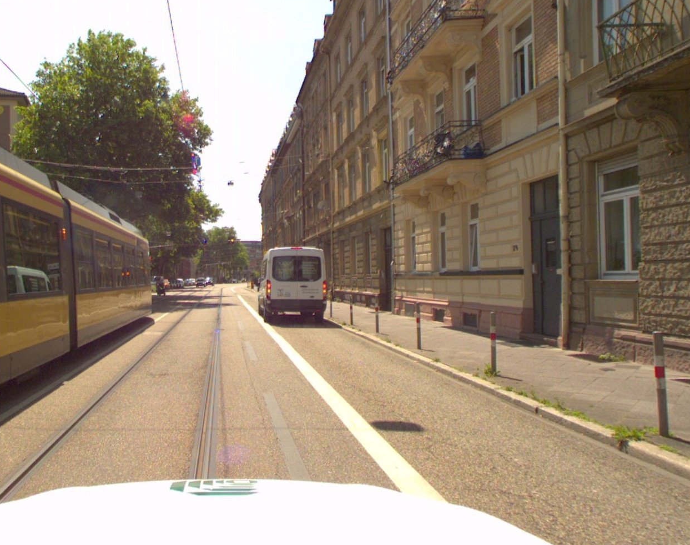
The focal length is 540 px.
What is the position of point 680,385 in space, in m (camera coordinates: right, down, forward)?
(4.00, 1.41, 8.10)

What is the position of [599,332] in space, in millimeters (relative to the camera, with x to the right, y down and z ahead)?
(4135, 1023, 10715)

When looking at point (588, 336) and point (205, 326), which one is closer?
point (588, 336)

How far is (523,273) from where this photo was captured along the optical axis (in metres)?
12.9

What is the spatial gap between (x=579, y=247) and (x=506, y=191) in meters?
2.72

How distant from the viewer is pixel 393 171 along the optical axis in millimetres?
21175

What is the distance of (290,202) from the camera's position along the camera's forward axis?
2042 inches

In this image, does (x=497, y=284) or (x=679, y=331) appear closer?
(x=679, y=331)

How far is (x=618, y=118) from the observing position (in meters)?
8.98

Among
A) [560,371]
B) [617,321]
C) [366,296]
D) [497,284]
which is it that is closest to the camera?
[560,371]

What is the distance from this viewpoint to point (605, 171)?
10.9 metres

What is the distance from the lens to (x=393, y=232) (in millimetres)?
21185

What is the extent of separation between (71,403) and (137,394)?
3.12 ft

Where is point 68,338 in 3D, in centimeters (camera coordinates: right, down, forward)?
(-467, 112, 828)

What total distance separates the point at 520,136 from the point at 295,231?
36.3m

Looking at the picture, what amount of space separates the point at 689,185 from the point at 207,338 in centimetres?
973

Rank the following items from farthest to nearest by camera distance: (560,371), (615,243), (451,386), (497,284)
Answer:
(497,284)
(615,243)
(560,371)
(451,386)

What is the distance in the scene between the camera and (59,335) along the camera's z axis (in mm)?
7836

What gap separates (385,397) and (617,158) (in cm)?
626

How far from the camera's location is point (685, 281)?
9048 mm

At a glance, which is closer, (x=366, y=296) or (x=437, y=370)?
(x=437, y=370)

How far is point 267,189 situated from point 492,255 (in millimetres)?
62886

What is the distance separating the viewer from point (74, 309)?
8.76 m
